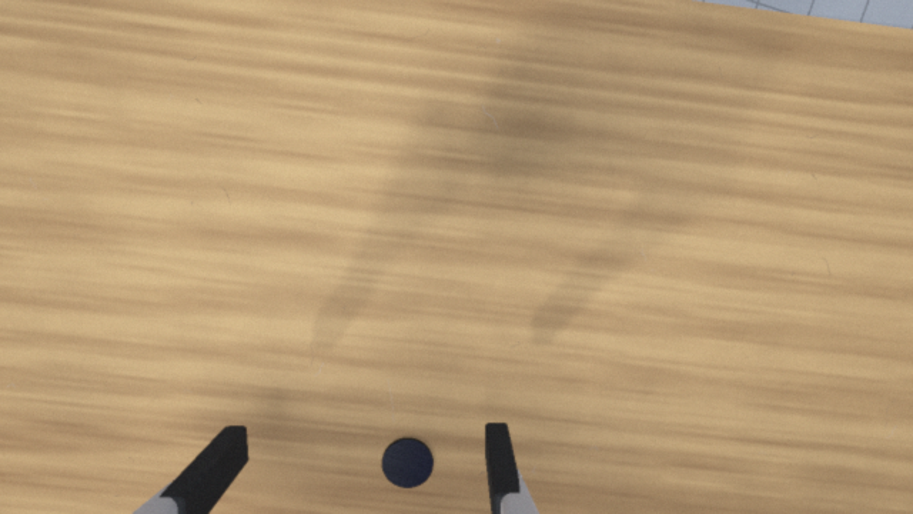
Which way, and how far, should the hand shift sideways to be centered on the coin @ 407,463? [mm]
right: 8
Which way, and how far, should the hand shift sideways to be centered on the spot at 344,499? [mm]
left: 15
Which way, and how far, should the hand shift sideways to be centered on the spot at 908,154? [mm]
right: 182
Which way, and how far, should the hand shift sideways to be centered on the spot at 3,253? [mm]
left: 131
